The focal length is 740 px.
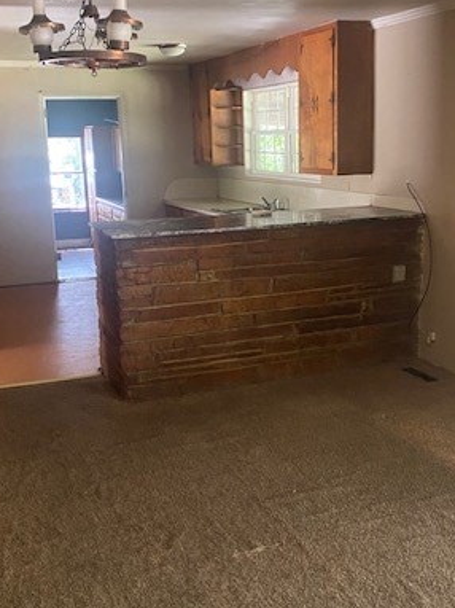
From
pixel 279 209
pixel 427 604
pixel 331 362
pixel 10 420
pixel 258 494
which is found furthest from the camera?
pixel 279 209

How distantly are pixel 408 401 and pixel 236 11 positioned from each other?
2.63 meters

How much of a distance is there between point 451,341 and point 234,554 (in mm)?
2507

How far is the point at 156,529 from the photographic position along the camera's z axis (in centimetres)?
287

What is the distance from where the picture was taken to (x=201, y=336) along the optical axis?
443cm

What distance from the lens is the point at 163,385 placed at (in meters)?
4.39

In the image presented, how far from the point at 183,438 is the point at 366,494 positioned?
1.05 metres

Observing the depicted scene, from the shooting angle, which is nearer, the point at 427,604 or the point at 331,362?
the point at 427,604

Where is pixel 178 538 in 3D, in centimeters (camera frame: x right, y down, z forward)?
(-18, 87, 279)

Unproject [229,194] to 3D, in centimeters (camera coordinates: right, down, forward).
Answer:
(3, -116, 789)

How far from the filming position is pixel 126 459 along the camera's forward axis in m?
3.53

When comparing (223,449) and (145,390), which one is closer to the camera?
(223,449)

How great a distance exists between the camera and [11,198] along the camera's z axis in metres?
7.53

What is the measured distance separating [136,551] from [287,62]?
421cm

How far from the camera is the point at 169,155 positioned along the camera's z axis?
8.08 meters

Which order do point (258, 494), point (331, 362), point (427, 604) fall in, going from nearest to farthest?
point (427, 604), point (258, 494), point (331, 362)

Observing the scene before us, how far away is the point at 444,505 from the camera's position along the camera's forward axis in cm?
297

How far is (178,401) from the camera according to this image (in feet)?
14.1

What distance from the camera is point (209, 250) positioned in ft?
14.3

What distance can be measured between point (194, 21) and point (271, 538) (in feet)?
11.9

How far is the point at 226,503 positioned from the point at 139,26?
2113 millimetres

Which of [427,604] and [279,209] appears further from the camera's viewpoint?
[279,209]

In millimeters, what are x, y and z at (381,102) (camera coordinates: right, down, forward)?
(1041, -1365, 4967)
